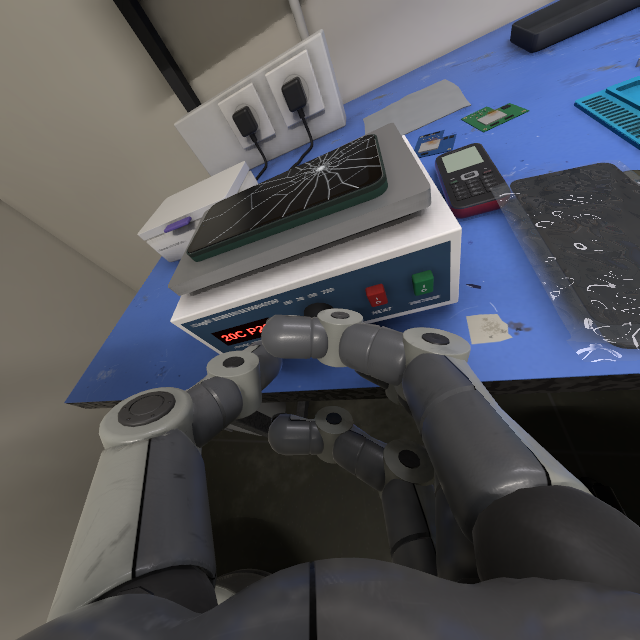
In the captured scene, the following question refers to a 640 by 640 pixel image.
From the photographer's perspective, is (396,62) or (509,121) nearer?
(509,121)

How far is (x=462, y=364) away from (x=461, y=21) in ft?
2.433

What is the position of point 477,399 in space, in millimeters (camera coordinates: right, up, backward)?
(37, -19, -58)

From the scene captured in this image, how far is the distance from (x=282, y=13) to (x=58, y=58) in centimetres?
53.4

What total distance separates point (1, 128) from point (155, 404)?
3.898 feet

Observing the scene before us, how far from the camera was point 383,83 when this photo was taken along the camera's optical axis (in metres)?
0.554

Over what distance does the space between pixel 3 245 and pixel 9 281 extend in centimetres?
13.1

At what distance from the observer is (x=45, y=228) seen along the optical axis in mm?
989

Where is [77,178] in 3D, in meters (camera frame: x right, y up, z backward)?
(-0.788, 0.460, -0.803)

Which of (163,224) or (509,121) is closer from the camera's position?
(509,121)

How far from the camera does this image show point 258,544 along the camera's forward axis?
817 mm

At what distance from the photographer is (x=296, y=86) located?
0.429 meters

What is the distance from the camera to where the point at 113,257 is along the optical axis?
42.96 inches

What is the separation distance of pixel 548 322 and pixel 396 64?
0.661 m

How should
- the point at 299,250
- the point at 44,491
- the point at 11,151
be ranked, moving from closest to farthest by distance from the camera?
the point at 299,250, the point at 11,151, the point at 44,491

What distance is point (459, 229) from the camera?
131 mm

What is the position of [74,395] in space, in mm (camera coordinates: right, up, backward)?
(-330, -101, -332)

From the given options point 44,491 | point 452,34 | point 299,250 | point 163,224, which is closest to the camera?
point 299,250

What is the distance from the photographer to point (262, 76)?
447mm

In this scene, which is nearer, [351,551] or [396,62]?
[396,62]

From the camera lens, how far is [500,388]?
0.162 m

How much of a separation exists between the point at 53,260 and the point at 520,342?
149.8 cm

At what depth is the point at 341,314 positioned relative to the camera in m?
0.115
